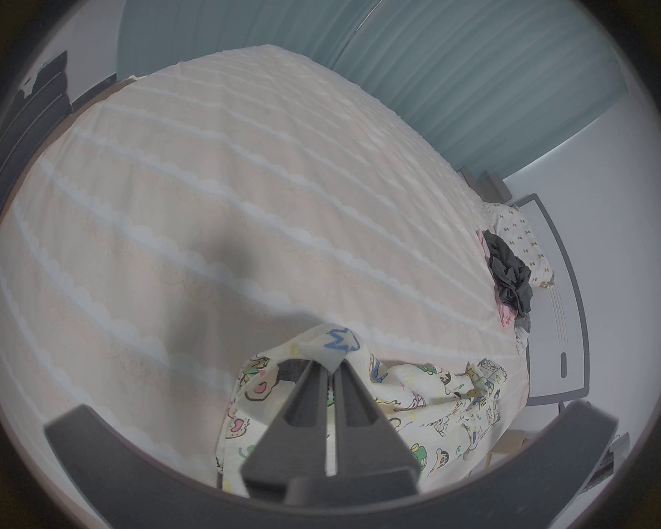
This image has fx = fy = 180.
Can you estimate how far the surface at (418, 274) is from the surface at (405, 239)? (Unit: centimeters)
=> 6.4 cm
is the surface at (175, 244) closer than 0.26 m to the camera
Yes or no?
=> Yes
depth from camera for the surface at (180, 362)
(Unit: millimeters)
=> 99 mm
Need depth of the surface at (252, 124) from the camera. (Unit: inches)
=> 8.7 in
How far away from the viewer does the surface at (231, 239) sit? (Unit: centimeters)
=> 15.4 cm
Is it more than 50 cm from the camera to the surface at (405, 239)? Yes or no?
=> No
